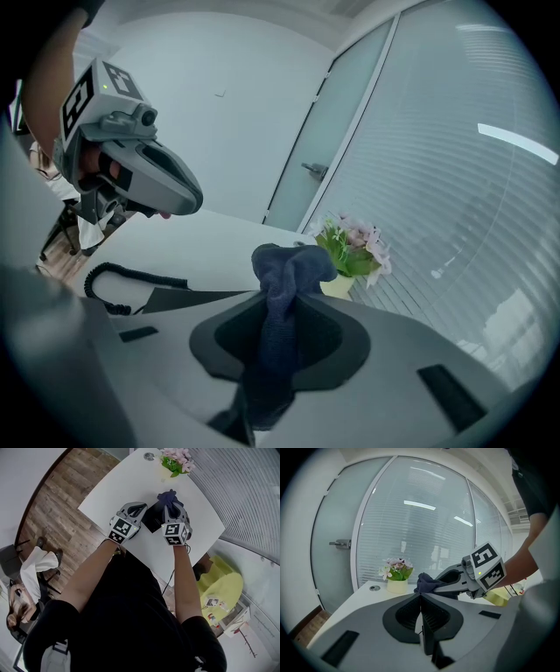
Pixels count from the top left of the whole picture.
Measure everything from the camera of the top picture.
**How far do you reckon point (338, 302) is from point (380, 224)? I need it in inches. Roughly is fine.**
14

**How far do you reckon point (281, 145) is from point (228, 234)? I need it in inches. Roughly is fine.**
49

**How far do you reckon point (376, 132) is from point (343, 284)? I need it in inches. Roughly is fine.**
20

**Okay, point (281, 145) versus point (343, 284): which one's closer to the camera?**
point (343, 284)

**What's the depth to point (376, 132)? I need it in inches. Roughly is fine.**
14

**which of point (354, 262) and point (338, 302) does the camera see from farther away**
point (354, 262)

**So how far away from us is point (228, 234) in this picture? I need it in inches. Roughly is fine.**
14

